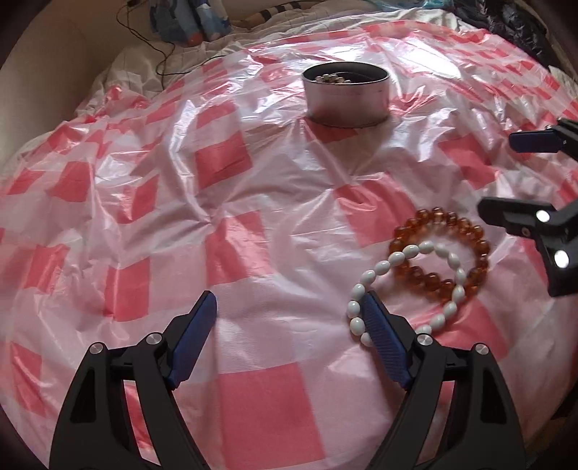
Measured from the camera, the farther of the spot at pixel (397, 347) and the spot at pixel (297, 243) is the spot at pixel (297, 243).
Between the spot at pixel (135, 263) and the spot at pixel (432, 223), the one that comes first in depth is the spot at pixel (432, 223).
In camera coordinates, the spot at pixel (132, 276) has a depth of 161 mm.
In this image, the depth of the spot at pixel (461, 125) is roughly 153 mm.
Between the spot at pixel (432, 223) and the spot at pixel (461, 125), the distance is 130 mm.
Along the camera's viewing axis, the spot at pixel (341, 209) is 157 mm out.
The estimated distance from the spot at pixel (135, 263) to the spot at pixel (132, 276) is 13 mm.
